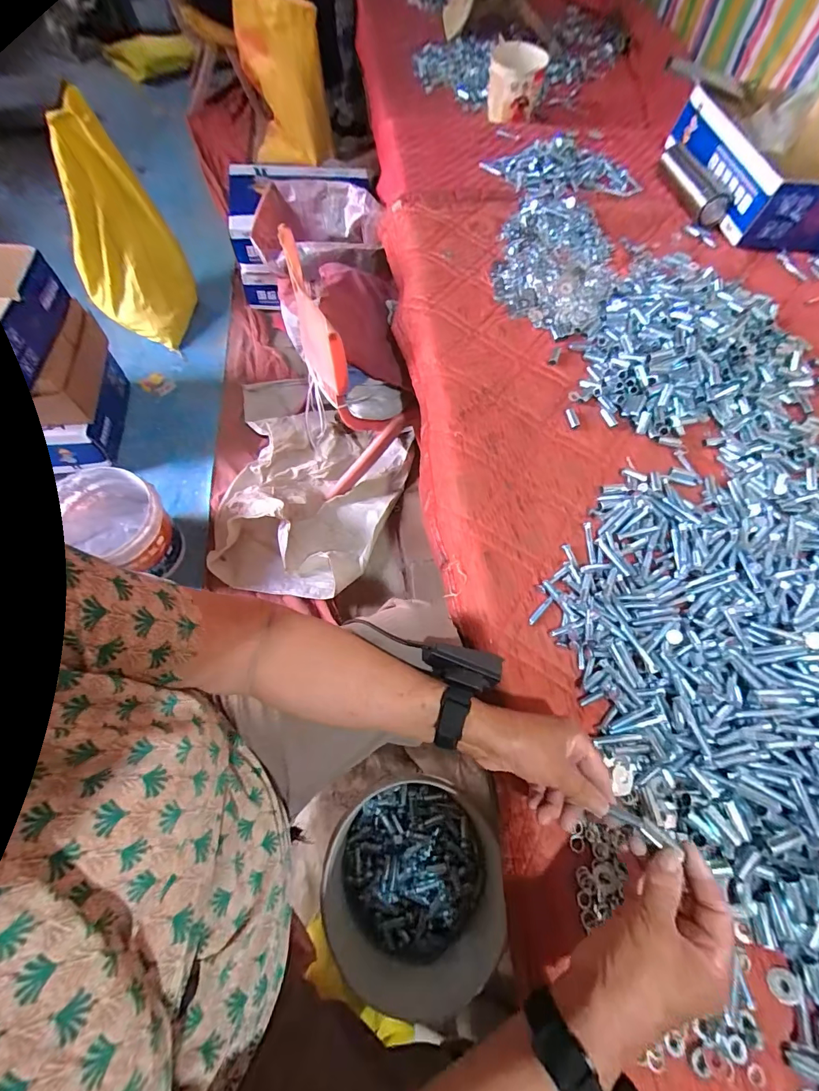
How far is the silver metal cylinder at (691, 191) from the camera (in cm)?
92.3
